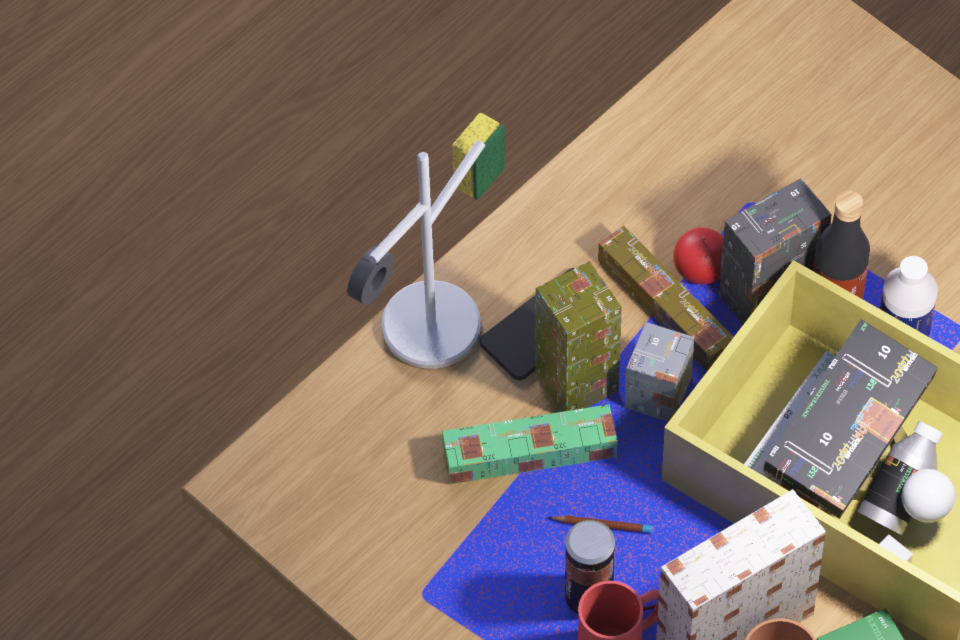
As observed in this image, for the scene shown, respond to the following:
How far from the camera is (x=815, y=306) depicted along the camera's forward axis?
410.6cm

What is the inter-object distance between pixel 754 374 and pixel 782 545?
37.3 cm

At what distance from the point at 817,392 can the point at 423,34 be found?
139.1cm

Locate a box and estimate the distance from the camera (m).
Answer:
[663,295], 4.153 m

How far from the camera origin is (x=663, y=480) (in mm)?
4073

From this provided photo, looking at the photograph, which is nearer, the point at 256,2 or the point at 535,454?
the point at 535,454

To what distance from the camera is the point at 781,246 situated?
4.051 metres

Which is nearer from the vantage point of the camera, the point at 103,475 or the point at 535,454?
the point at 535,454

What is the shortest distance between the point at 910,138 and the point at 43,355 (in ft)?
4.216

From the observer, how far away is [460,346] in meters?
4.152

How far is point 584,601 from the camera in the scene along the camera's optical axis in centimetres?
388.5

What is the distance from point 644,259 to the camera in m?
4.178

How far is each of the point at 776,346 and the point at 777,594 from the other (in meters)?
0.384

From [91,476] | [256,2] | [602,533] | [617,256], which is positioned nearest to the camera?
[602,533]

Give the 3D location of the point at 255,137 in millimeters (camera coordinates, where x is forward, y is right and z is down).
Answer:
(5100, -314, -255)

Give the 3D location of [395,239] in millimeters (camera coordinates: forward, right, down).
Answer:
(3924, -91, -87)

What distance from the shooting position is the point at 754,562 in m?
3.800

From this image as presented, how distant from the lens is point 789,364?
414.6 centimetres
